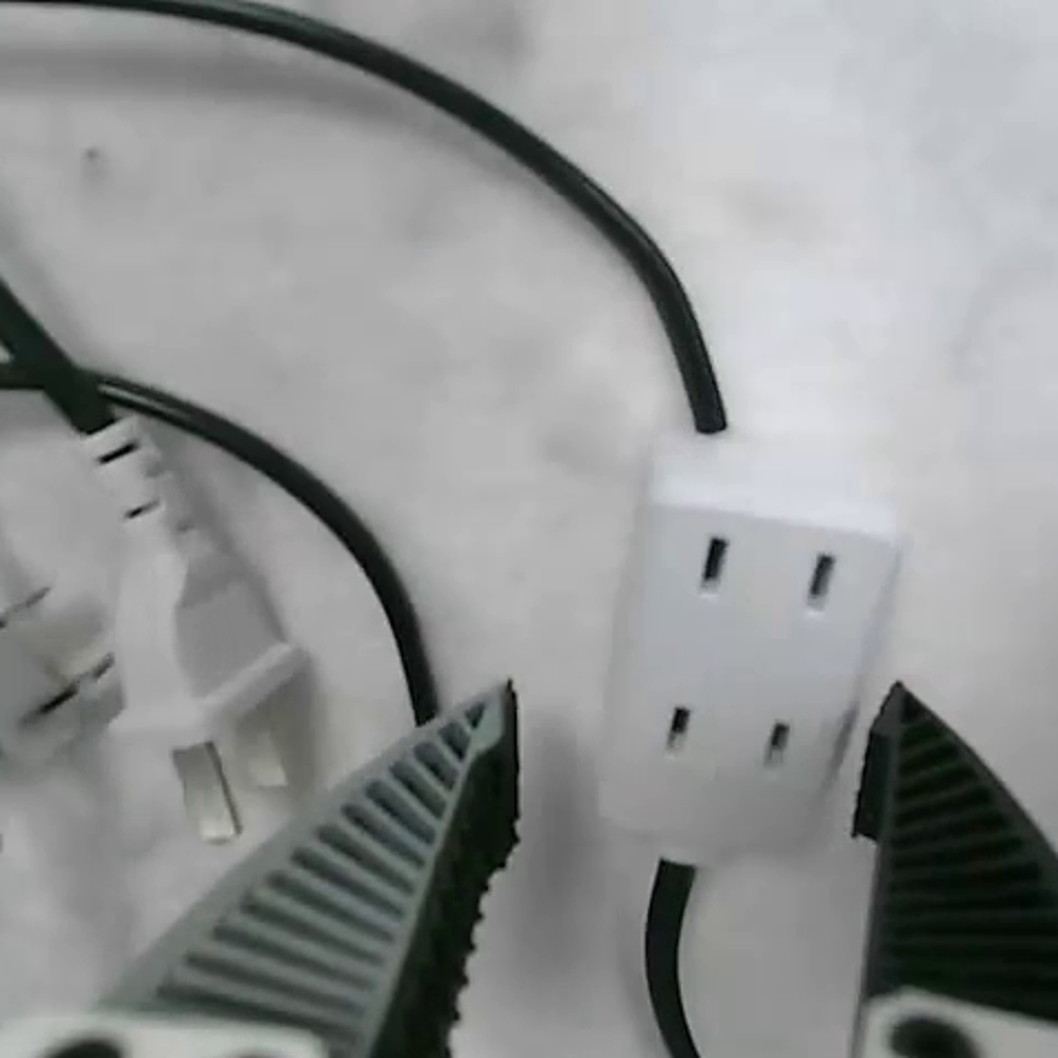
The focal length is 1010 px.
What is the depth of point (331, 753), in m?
0.139
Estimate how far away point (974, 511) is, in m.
0.123
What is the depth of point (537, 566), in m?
0.128
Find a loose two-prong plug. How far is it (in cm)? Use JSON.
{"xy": [200, 668], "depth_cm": 12.9}
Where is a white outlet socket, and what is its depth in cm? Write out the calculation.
Location: (750, 644)
Edges: (614, 628), (862, 690)
Size in pixels = sqrt((862 - 614)**2 + (690 - 628)**2) = 256 px
Physical size ~ 3.3 cm
Depth = focal length * physical size / size in pixels = 1010 * 3.3 / 256 = 13.0 cm
